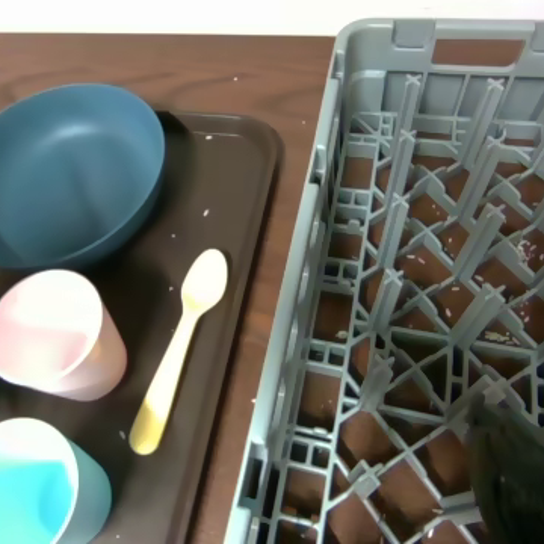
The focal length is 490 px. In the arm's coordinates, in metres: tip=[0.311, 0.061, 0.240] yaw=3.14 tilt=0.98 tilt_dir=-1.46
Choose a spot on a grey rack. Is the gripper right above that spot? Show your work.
Grey rack: at (491, 227)
Spot straight below the gripper: (284, 526)
Offset right in the picture ≈ 0.146 m
Offset up in the picture ≈ 0.164 m
Picture right, in the arm's axes = (cos(yaw), sin(yaw)) = (cos(3.14), sin(3.14)) = (-1.000, 0.002)
Picture up, in the arm's axes = (-sin(yaw), cos(yaw)) = (-0.002, -1.000)
Move = offset right * picture right + offset up * picture up = 0.146 * (-1.000, 0.002) + 0.164 * (-0.002, -1.000) = (-0.146, -0.164) m
Goal = tip + move = (0.311, 0.061) + (-0.146, -0.164) = (0.165, -0.103) m
Length of the move = sqrt((-0.146)^2 + (-0.164)^2) = 0.220 m
Lined up (within 0.02 m)? 0.220 >= 0.02, so no
